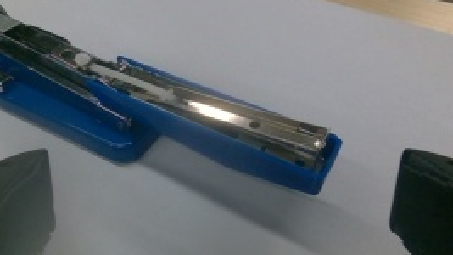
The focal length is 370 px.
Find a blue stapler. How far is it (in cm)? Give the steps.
Pixel: (112, 104)
Edge pixels: (121, 162), (156, 69)
Size in pixels = √((156 − 121)² + (162 − 69)²) = 99 px
Actual size ≈ 4.7 cm
Distance from the camera = focal length × actual size ÷ size in pixels = 370 × 4.7 ÷ 99 = 17.6 cm
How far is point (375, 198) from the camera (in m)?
0.163
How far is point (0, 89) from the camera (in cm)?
19.9
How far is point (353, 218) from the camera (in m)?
0.156
